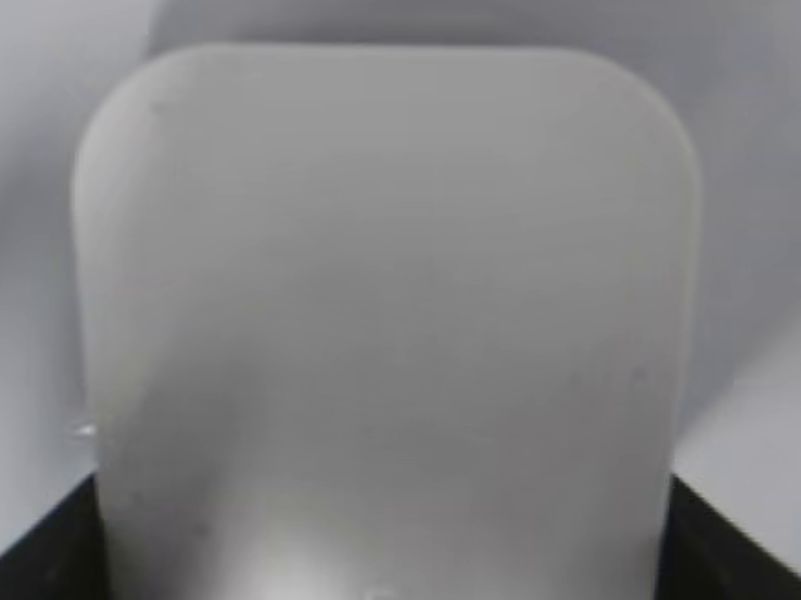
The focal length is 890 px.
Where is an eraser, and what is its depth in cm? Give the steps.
Location: (383, 374)
Opposite edges: (90, 419), (673, 419)
Apparent span = 673 - 90 = 583 px
Actual span ≈ 6.0 cm
Depth = focal length × actual span / apparent span = 890 × 6.0 / 583 = 9.2 cm
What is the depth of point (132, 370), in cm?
9.0
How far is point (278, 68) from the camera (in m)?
0.083
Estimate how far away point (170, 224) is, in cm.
8.6
